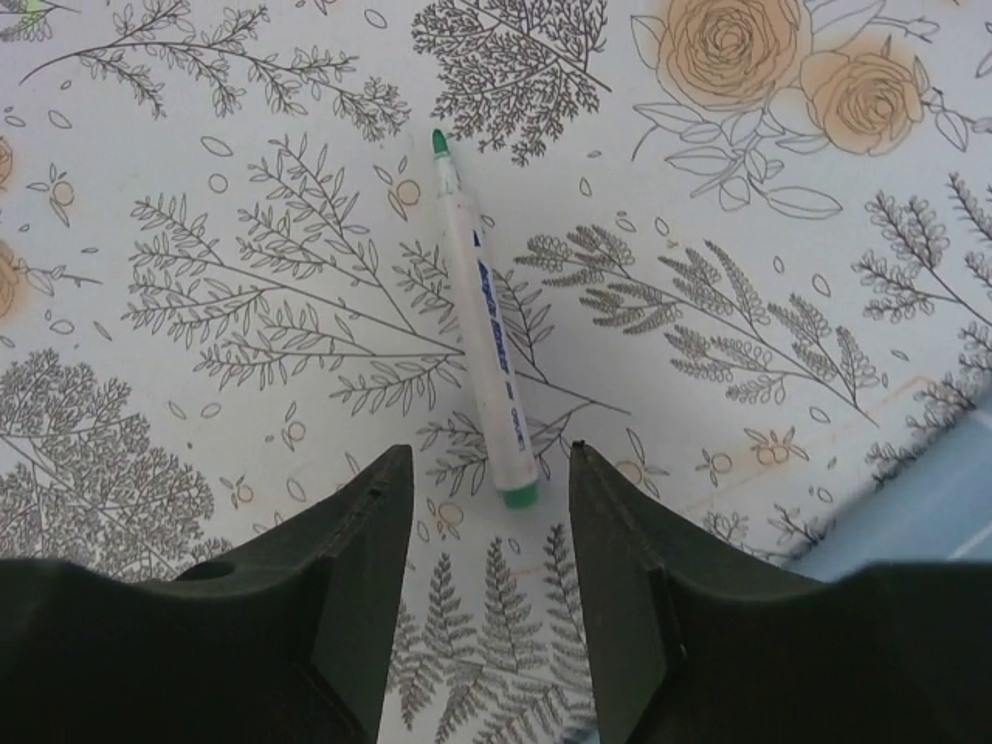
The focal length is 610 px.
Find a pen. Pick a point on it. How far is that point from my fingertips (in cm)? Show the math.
Where the fingertips would meet: pixel (490, 457), depth ≈ 14.9 cm
Pen: pixel (473, 285), depth ≈ 17.2 cm
Forward = object depth - fingertip depth = 17.2 - 14.9 = 2.3 cm
Right of the fingertips ≈ -0.5 cm
Down from the fingertips ≈ -4.5 cm
Straight-line distance = √(forward² + right² + down²) = √(2.3² + (-0.5)² + (-4.5)²) = 5.1 cm
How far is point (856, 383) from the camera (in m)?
0.172
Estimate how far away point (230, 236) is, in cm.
19.2
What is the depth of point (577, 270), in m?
0.179
